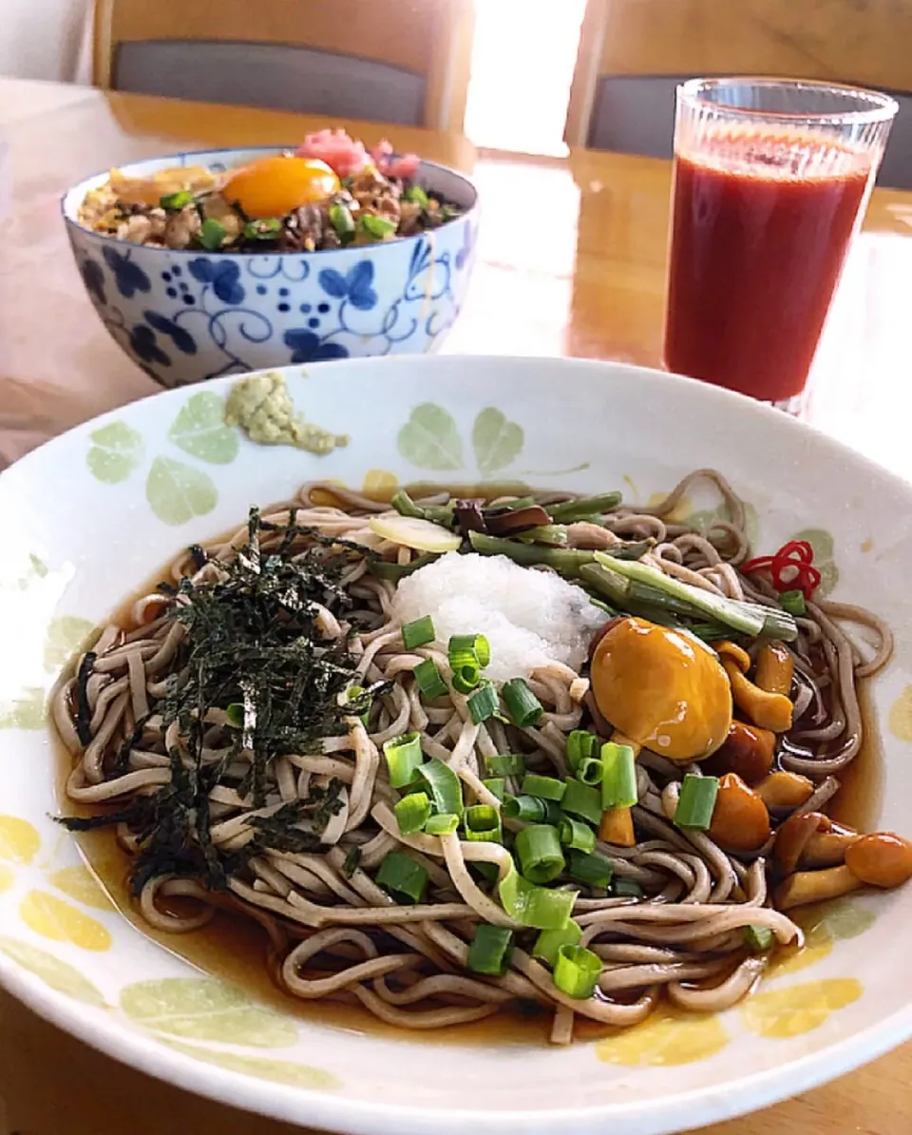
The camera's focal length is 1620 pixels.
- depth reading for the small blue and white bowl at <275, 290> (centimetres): 48.6
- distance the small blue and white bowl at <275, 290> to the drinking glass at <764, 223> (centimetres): 15.7
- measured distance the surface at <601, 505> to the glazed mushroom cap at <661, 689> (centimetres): 10.1
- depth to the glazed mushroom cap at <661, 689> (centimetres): 40.3
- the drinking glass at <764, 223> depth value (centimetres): 51.6
